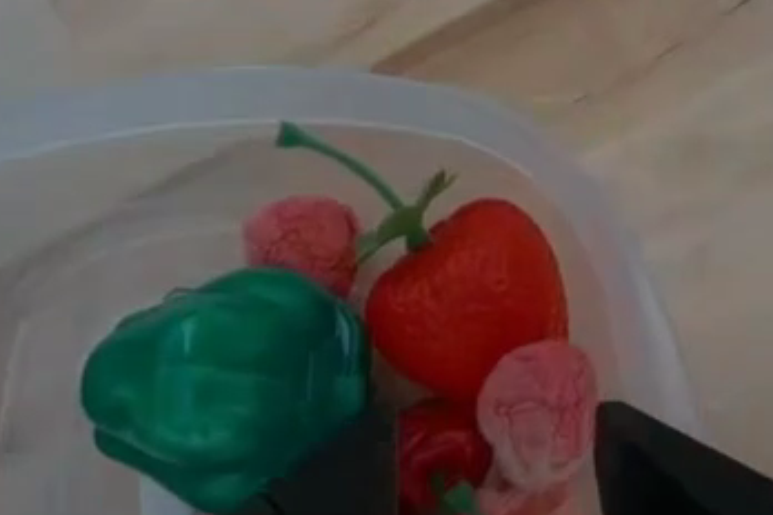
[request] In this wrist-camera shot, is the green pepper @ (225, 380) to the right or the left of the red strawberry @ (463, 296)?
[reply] Left.
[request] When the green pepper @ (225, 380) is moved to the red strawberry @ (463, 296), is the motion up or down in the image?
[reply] Up.
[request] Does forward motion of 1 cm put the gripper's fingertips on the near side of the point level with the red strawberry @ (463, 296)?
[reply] Yep.
